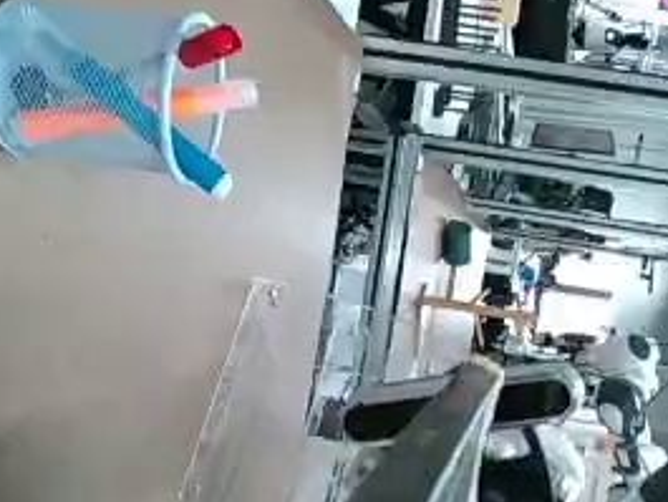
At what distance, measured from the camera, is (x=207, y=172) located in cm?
53.8

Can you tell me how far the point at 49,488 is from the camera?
25.22 inches

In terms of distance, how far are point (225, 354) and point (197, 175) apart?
1.463ft

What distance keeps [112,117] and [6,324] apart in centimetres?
13.6

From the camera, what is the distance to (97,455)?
0.707 metres

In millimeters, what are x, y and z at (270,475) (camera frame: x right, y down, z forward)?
(-77, 275, 1191)

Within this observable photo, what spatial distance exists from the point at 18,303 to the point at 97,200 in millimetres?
107

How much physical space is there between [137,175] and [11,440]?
21.6cm

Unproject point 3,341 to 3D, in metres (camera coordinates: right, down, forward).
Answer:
(-0.185, 0.053, 0.573)

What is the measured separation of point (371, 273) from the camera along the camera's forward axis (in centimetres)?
195.4

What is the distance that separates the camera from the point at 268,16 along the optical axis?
0.967 metres

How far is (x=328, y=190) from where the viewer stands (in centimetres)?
129.1

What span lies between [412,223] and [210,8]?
121.7 cm

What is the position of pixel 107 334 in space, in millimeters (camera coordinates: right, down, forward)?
(-157, 60, 704)

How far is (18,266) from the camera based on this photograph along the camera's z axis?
22.87 inches

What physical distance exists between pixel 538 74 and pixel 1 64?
2.828 feet

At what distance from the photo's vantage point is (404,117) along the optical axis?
2.006 metres

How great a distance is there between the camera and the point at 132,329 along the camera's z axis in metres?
0.741
